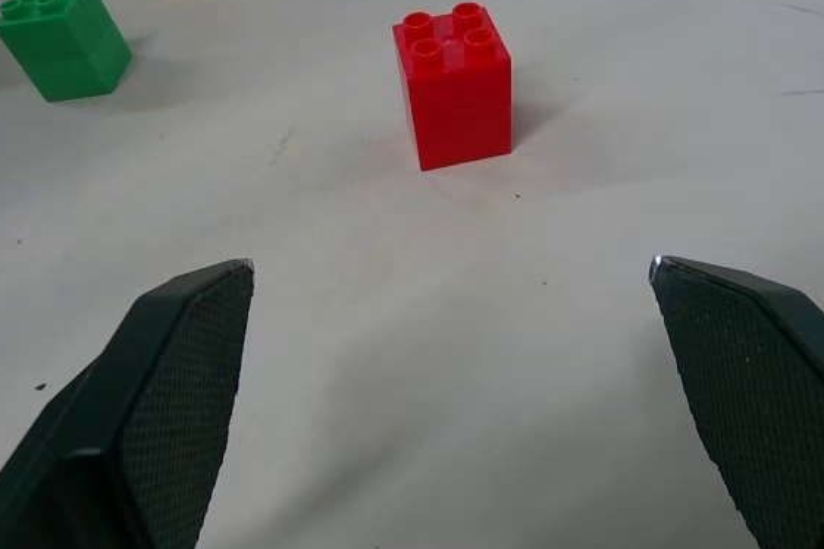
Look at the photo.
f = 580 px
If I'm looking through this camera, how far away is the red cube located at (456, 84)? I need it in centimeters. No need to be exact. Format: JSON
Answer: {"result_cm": 16}
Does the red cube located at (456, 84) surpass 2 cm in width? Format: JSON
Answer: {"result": true}
